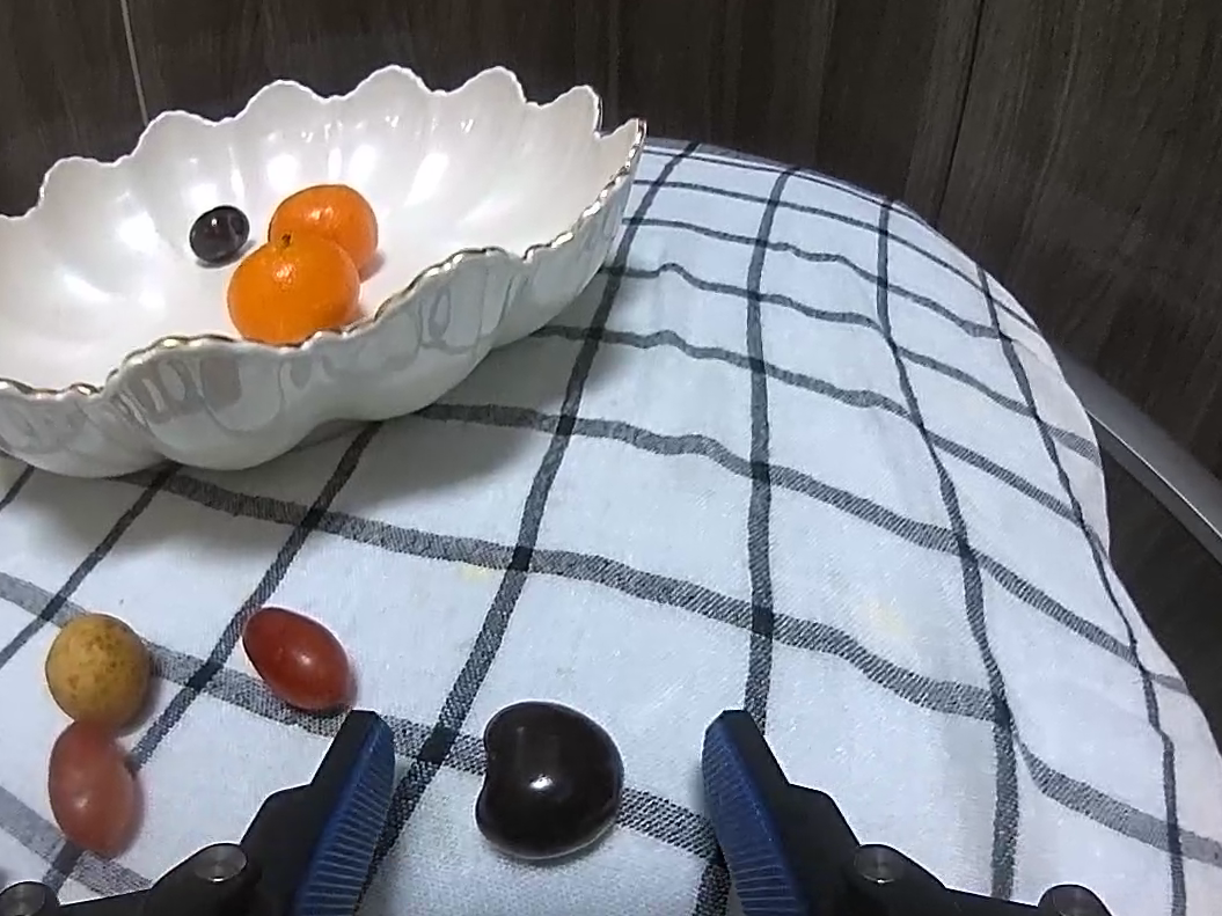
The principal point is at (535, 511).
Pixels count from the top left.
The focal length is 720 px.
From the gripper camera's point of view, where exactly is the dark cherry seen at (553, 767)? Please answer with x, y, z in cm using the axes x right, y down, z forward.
(0.1, 3.9, 11.5)

